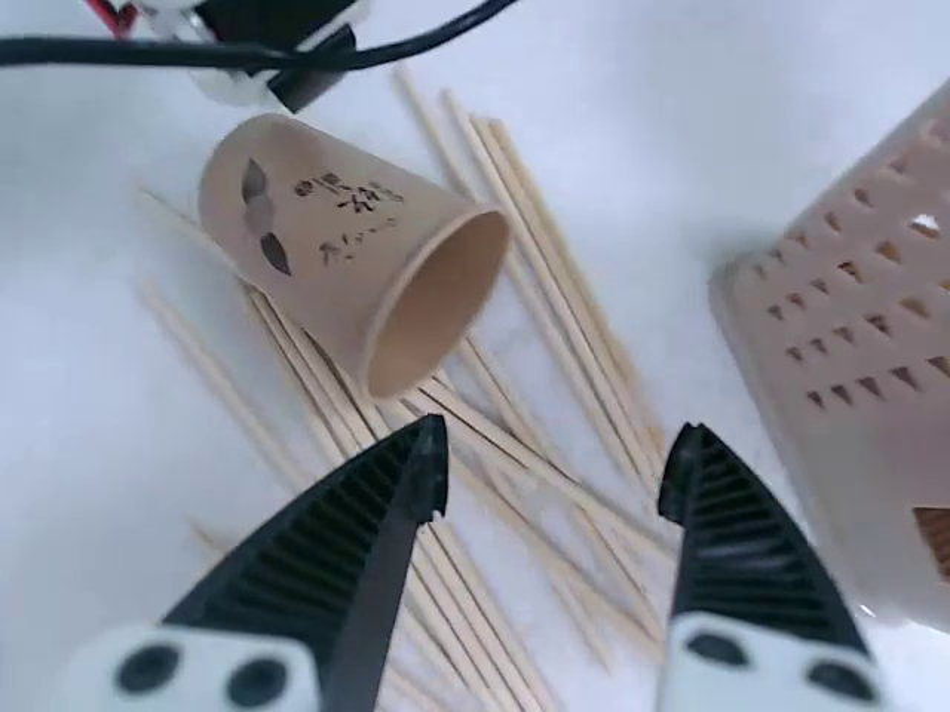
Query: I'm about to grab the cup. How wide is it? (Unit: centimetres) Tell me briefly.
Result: 5.5 cm
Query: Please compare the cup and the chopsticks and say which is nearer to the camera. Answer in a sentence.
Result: It looks like the cup is nearer.
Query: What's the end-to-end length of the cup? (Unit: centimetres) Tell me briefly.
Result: Around 9.9 cm long.
